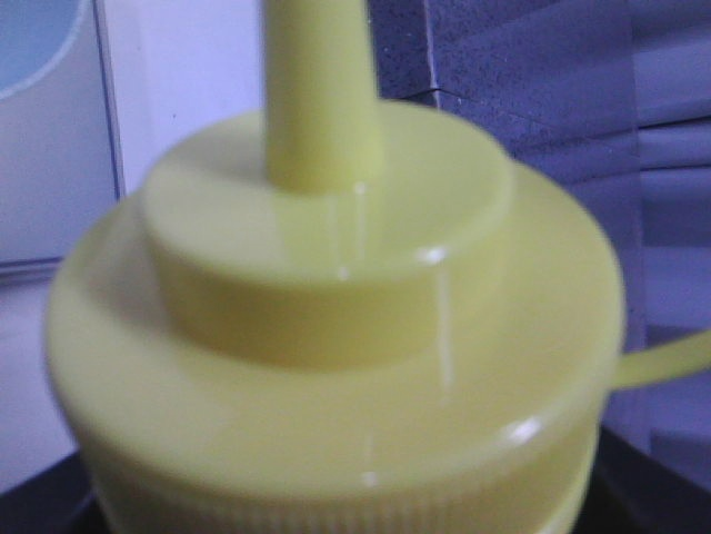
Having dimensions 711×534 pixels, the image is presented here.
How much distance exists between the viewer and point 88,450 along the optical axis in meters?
0.057

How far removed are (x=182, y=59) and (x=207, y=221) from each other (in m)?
0.252

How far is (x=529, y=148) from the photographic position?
0.418 m

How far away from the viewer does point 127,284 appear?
6.9cm

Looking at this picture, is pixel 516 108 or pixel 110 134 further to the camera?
pixel 516 108

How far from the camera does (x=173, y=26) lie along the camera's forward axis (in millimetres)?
282

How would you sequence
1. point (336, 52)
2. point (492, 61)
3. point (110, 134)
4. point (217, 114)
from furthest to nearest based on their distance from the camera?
point (492, 61)
point (217, 114)
point (110, 134)
point (336, 52)

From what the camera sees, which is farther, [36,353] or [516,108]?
[516,108]

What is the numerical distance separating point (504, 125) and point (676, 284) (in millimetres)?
603

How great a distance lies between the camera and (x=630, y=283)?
2.356ft

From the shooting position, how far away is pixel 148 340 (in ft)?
0.203

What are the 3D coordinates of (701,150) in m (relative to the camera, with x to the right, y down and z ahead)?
(0.480, -0.142, 0.759)

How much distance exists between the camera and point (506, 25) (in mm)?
390

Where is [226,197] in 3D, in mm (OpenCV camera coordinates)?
(-16, -7, 68)

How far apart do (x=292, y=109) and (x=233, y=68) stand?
0.891ft

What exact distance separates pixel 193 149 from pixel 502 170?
43 mm

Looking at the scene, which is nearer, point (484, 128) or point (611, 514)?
point (611, 514)

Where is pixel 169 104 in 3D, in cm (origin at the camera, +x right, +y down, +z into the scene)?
(-9.2, -7.5, 27.7)

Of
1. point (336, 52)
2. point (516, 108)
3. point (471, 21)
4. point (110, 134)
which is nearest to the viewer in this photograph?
point (336, 52)

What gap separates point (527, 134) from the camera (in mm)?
415

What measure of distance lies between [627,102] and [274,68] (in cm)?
79.6

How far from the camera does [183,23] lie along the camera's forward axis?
28.7 centimetres
